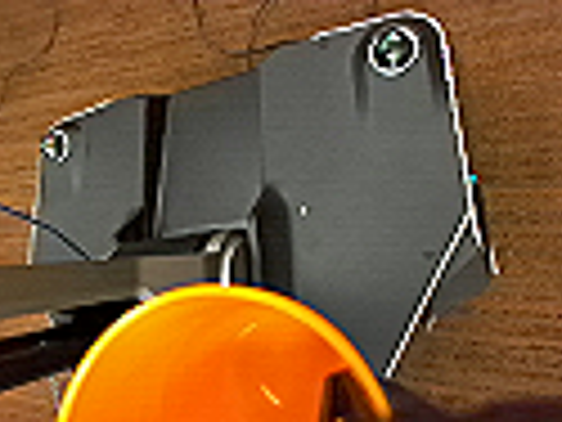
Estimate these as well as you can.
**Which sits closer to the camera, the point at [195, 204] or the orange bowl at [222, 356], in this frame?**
the orange bowl at [222, 356]

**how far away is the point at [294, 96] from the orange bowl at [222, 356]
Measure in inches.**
about 15 inches

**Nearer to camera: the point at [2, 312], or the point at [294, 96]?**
the point at [2, 312]

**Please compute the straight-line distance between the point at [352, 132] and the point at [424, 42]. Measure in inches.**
about 5 inches

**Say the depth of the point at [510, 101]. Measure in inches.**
about 20 inches

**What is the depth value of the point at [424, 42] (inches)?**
about 17 inches

